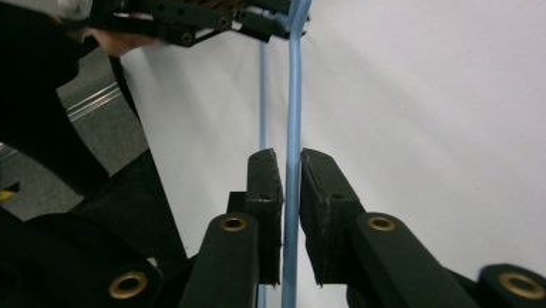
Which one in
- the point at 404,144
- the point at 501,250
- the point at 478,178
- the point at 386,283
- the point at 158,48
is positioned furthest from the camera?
the point at 158,48

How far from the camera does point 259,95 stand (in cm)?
28.6

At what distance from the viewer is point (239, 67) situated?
310 mm

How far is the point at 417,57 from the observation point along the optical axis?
0.273 metres

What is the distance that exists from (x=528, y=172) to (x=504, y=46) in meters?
0.118

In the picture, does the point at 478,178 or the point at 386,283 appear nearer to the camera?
the point at 386,283

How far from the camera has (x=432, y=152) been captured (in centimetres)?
22.7

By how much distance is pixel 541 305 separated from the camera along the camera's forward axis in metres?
0.051

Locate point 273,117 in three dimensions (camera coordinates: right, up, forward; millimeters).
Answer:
(0, 32, 270)

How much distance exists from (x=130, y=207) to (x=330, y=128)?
0.194 metres

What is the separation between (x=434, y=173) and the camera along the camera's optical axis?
0.219 meters

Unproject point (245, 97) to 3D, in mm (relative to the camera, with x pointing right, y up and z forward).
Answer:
(-26, 53, 289)

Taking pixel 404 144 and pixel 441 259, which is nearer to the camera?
pixel 441 259

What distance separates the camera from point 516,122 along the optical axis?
0.226m

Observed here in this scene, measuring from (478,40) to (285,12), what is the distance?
0.640ft

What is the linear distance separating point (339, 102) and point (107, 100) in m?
1.185

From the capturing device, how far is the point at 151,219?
271 millimetres

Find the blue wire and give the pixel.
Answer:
(295, 92)
